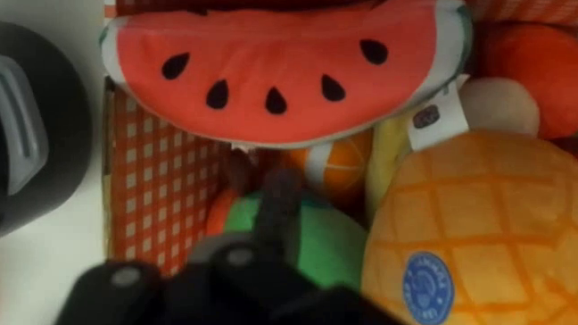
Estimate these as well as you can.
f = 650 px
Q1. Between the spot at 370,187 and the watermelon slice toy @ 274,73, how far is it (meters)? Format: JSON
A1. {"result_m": 0.075}

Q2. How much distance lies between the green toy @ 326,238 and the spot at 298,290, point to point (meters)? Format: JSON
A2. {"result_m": 0.164}

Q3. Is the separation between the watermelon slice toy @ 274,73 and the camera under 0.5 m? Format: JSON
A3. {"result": true}

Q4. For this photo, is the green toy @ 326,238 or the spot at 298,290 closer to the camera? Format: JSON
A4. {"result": "spot at 298,290"}

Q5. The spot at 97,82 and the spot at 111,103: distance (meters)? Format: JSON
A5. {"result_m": 0.112}

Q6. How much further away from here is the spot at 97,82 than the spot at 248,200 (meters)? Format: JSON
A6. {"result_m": 0.085}

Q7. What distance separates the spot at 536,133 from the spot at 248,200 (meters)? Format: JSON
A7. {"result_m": 0.121}

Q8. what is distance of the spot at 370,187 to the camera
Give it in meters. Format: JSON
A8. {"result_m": 0.287}

